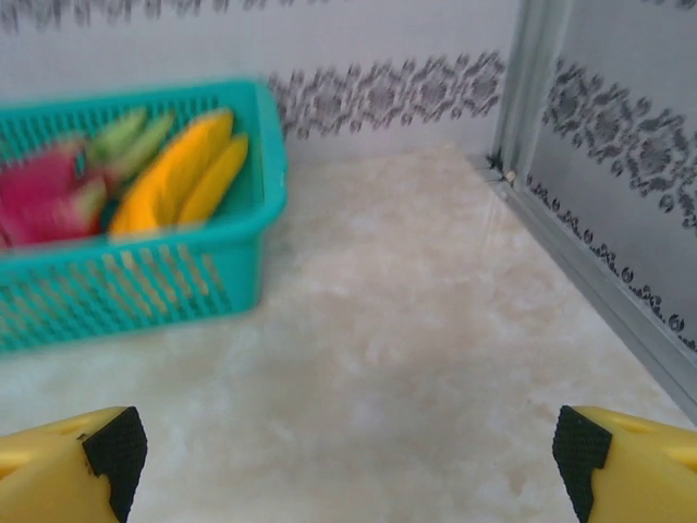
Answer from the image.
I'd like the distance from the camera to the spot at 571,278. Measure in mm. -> 364
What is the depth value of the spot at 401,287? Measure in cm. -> 34.7
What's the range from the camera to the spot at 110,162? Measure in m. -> 0.387
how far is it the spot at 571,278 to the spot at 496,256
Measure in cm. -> 6.6
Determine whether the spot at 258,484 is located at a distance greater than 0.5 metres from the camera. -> no
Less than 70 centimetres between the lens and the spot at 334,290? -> yes
